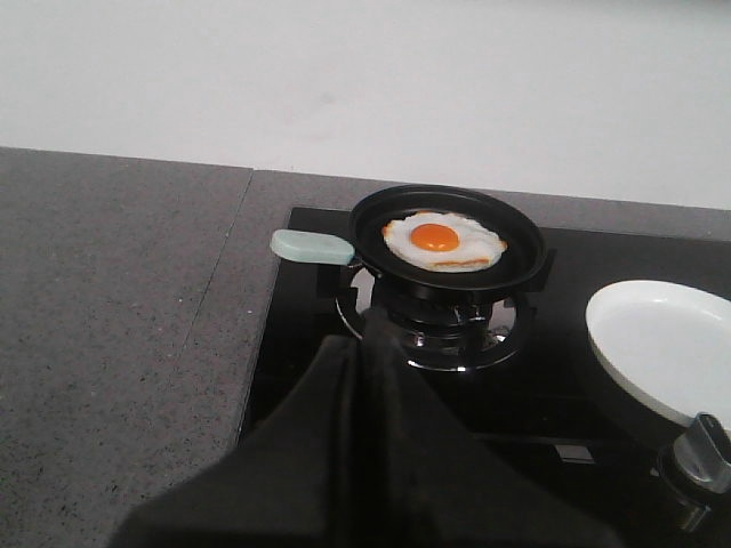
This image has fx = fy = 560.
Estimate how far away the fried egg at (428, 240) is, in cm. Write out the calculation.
Physical size ≈ 10.7 cm
Opposite edges: (383, 238), (507, 245)
Size in the image = √((507 - 383)² + (245 - 238)²) = 124 px
Distance from the camera = focal length × physical size / size in the image = 560 × 10.7 / 124 = 48.3 cm
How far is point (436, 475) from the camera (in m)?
0.07
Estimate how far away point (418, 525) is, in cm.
6.1
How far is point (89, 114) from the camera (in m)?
0.69
